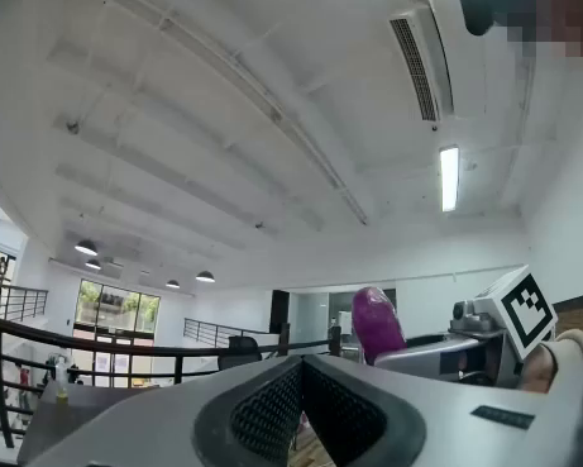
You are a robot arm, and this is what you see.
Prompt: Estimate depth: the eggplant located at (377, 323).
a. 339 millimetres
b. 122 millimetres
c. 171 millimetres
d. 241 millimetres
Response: c

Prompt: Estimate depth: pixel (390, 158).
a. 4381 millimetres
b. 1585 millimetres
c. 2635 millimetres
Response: c

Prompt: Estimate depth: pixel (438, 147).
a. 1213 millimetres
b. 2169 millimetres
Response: b

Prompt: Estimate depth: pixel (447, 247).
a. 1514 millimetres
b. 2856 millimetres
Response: b

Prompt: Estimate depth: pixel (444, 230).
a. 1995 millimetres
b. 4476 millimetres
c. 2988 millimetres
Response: c

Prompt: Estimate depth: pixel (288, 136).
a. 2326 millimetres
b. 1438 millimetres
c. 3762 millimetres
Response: a

